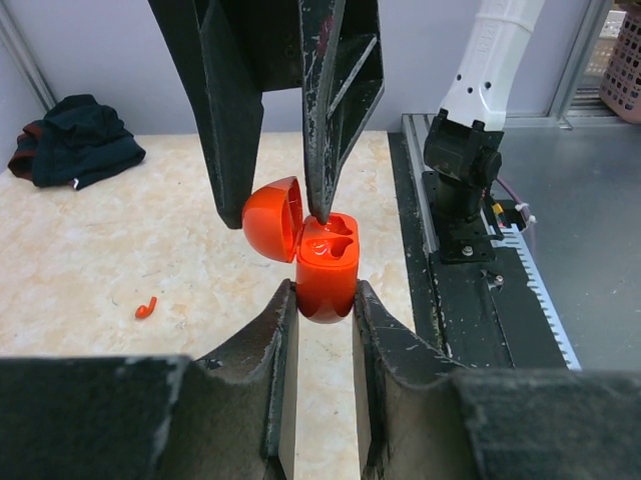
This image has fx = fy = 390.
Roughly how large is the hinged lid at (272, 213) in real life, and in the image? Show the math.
Physical span ≈ 2.6 cm
Edges: (272, 182), (272, 259)
Span in pixels = 259 − 182 = 77 px
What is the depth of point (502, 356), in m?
0.400
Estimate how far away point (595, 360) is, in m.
0.392
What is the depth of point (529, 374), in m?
0.034
